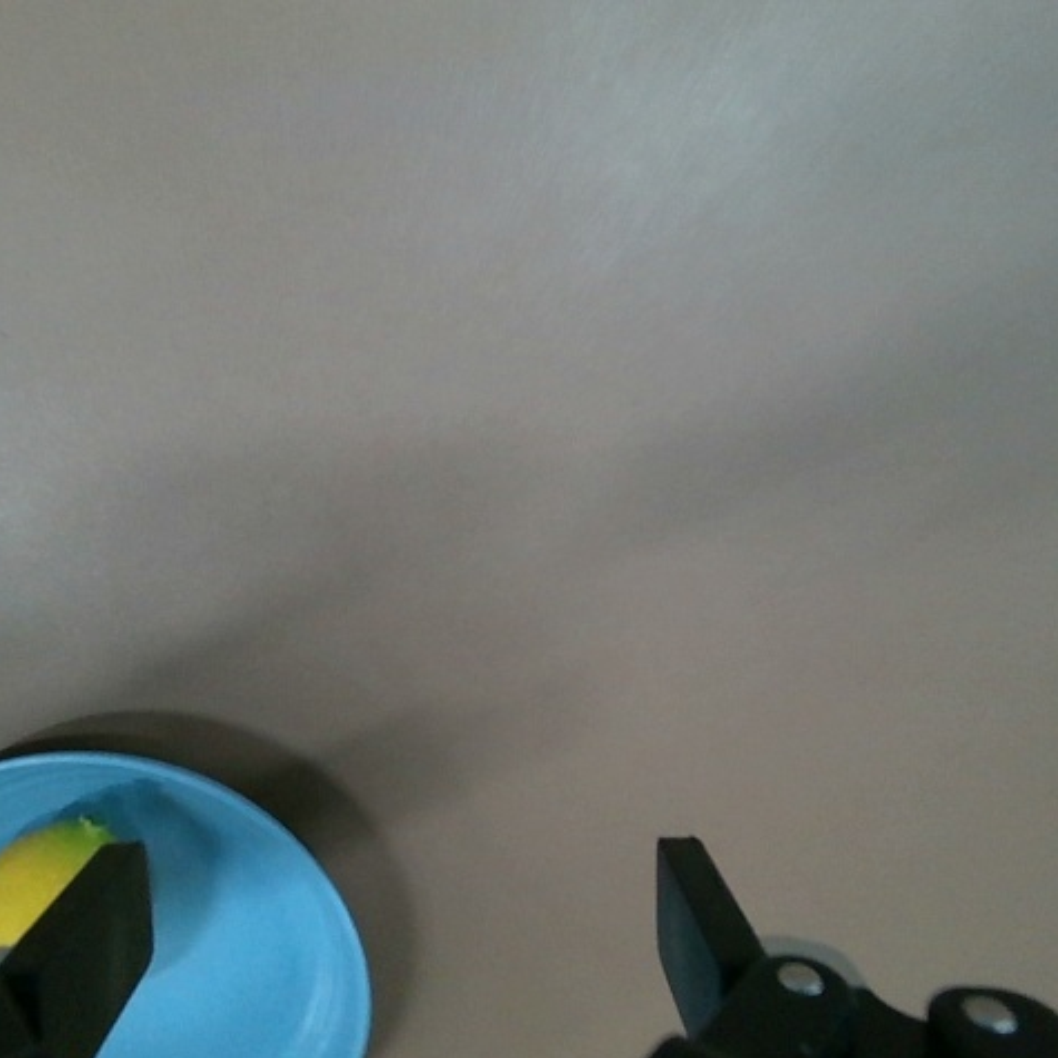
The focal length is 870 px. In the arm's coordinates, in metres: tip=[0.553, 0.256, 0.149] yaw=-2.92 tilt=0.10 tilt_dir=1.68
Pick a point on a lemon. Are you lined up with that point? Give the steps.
Lemon: at (18, 885)
Spot straight below the gripper: (432, 617)
Error right in the image ≈ -0.134 m
Error up in the image ≈ -0.075 m
Image right, in the arm's axes = (cos(yaw), sin(yaw)) = (cos(-2.92), sin(-2.92)) = (-0.976, -0.220)
Image up, in the arm's axes = (-sin(yaw), cos(yaw)) = (0.220, -0.976)
Move = error right · image right + error up · image up = -0.134 · (-0.976, -0.220) + (-0.075) · (0.220, -0.976) = (0.114, 0.103) m
Goal = tip + move = (0.553, 0.256) + (0.114, 0.103) = (0.667, 0.359) m
Length of the move = √(0.114² + 0.103²) = 0.154 m
Lined up (within 0.02 m)? 0.154 ≥ 0.02, so no
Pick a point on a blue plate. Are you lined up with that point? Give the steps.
Blue plate: at (257, 981)
Spot straight below the gripper: (432, 617)
Error right in the image ≈ -0.071 m
Error up in the image ≈ -0.147 m
Image right, in the arm's axes = (cos(yaw), sin(yaw)) = (cos(-2.92), sin(-2.92)) = (-0.976, -0.220)
Image up, in the arm's axes = (-sin(yaw), cos(yaw)) = (0.220, -0.976)
Move = error right · image right + error up · image up = -0.071 · (-0.976, -0.220) + (-0.147) · (0.220, -0.976) = (0.037, 0.159) m
Goal = tip + move = (0.553, 0.256) + (0.037, 0.159) = (0.590, 0.415) m
Length of the move = √(0.037² + 0.159²) = 0.163 m
Lined up (within 0.02 m)? 0.163 ≥ 0.02, so no
